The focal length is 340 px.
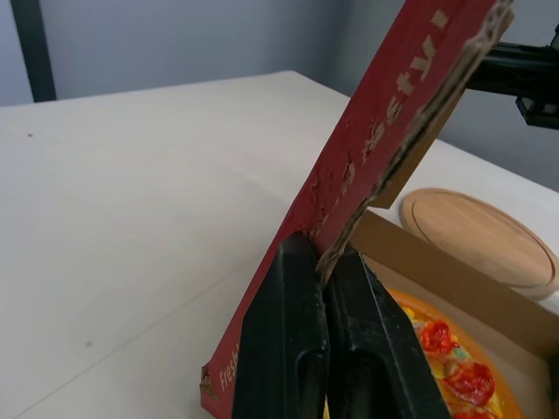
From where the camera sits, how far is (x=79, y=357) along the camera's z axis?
22.8 cm

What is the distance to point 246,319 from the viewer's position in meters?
0.065

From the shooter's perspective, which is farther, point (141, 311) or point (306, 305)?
point (141, 311)

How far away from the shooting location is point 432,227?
16.91 inches

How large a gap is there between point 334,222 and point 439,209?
44.8 cm

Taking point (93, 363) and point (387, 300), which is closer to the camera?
point (387, 300)

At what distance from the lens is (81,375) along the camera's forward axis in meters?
0.219

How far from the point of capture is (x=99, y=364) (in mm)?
226

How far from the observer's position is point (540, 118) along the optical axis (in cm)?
22.9

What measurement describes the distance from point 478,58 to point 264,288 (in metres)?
0.058

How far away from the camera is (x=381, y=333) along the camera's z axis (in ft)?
0.198

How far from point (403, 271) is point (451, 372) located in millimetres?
120

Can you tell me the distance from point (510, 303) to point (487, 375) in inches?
4.15

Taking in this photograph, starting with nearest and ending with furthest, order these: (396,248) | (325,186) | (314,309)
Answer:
1. (314,309)
2. (325,186)
3. (396,248)

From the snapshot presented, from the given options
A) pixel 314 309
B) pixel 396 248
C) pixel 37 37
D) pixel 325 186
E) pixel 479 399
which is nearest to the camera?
pixel 314 309

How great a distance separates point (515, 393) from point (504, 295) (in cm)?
7.9

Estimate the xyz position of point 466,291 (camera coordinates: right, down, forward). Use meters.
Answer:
(0.177, 0.078, 0.323)

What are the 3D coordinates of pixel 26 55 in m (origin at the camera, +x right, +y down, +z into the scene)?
(-0.488, -0.298, 0.654)

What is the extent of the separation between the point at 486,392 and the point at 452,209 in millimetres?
306

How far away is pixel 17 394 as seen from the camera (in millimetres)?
205

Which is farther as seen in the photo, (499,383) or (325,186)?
(499,383)

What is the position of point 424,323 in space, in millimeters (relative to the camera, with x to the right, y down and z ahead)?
(113, 89, 267)

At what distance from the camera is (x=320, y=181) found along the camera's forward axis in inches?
3.78
